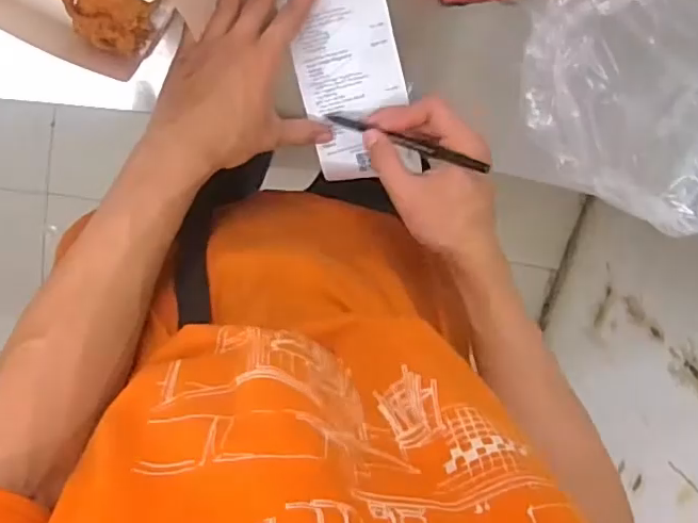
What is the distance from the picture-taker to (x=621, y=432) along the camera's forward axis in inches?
49.74

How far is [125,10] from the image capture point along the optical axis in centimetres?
37.9

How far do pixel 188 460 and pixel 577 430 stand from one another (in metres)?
0.26

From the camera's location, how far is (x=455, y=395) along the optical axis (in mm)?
314

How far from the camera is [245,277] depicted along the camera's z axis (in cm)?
39.9

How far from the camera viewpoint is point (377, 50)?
46.6cm

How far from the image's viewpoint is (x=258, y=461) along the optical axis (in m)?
0.25

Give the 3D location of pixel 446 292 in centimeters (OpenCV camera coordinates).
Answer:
(7.3, 2.3, 48.7)

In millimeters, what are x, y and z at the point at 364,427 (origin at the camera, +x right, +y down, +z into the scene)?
(8, 79, 304)

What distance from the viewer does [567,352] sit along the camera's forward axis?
147.4 cm

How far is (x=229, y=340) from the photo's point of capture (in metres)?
0.33

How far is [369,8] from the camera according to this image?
0.45m

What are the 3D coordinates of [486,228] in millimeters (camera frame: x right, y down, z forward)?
(92, -22, 429)
